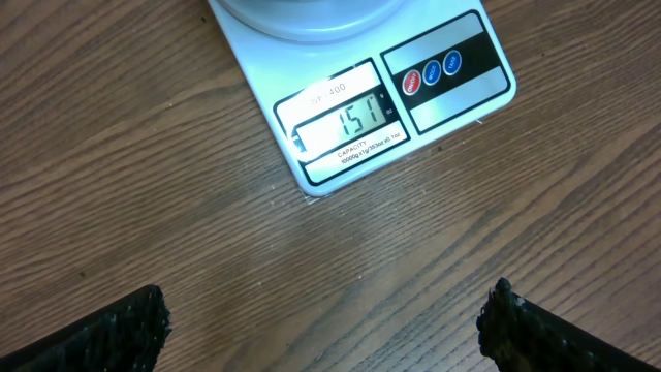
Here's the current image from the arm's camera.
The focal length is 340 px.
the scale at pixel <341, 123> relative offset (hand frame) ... 6 mm to the right, 17 mm up, 129 mm forward
